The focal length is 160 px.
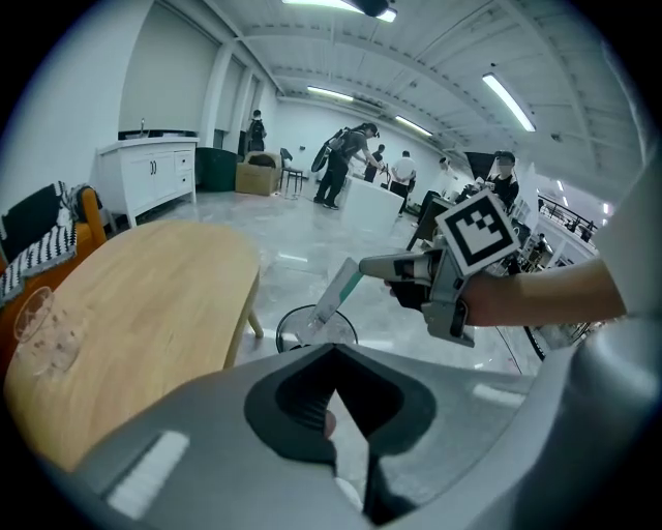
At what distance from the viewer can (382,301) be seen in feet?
3.340

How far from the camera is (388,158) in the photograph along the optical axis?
169.64 inches

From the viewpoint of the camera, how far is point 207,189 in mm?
2003

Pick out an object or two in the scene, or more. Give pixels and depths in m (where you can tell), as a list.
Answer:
- small white scrap [334, 292]
- bin [290, 323]: 0.474 m
- white cabinet [155, 171]

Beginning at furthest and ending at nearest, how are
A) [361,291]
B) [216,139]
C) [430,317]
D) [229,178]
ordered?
[216,139]
[229,178]
[361,291]
[430,317]

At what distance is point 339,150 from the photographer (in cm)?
208.5

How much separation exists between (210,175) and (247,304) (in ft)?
8.861

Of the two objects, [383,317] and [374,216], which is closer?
[383,317]

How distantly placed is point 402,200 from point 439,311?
216.4 centimetres

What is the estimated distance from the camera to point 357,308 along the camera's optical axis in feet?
2.975

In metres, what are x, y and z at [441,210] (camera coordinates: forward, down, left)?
(1.581, -0.663, -1.275)

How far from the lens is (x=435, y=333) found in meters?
0.163

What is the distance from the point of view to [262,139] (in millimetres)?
2715

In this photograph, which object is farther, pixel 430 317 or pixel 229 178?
pixel 229 178

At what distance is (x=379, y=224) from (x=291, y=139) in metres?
4.348

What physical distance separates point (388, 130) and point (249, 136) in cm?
399.5

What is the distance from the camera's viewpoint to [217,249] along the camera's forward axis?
0.315 meters

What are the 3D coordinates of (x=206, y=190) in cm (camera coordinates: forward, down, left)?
(196.8, -121.9, 203.8)
